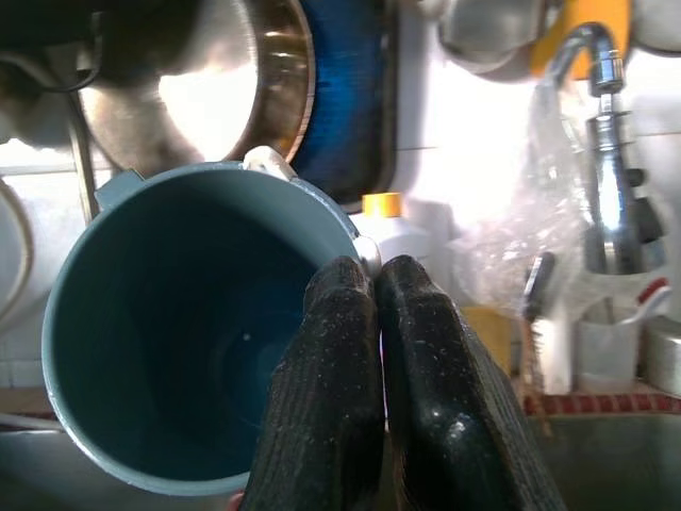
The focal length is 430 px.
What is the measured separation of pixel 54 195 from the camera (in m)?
0.517

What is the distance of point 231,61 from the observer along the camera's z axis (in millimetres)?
396

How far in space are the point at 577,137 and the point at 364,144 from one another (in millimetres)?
199

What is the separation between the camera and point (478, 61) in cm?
43.9

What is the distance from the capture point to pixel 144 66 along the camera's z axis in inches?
16.41

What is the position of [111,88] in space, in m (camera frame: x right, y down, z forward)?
(-0.235, -0.162, 0.435)

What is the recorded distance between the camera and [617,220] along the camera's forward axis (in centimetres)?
30.2

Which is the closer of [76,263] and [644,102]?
[76,263]

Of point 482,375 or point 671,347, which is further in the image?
point 671,347

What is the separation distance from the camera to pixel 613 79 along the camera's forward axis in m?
0.288

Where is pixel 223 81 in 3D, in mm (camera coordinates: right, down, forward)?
(-110, -157, 403)

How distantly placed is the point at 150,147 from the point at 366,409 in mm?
450

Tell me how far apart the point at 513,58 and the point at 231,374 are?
45.8cm

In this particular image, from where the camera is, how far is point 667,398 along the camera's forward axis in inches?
17.83

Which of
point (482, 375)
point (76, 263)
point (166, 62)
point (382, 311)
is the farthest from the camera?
point (166, 62)

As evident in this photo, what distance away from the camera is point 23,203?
0.520 metres

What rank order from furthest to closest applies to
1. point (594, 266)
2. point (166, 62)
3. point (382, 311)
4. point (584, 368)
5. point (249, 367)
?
point (584, 368) → point (166, 62) → point (594, 266) → point (249, 367) → point (382, 311)

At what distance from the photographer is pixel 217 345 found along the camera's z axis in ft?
0.570

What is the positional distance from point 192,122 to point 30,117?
8.30 inches

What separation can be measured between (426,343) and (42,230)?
23.55 inches

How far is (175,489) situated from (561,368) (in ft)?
1.514

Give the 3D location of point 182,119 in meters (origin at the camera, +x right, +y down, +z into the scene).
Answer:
(-0.157, -0.127, 0.424)

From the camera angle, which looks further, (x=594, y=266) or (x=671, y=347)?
(x=671, y=347)
